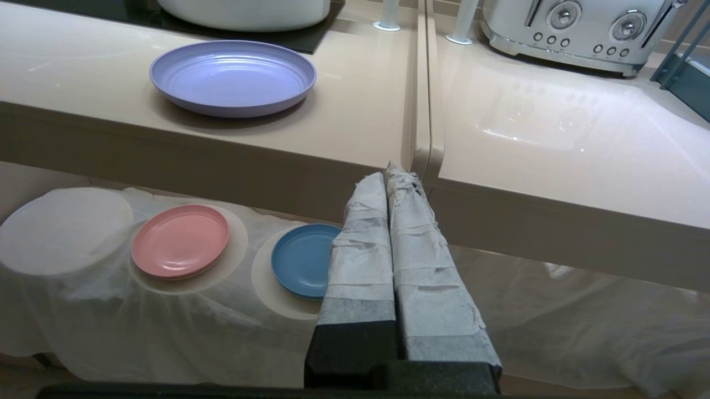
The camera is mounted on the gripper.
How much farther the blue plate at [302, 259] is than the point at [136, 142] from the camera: 39.2 cm.
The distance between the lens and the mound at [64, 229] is 78.4 cm.
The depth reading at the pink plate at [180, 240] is 78.5 cm.
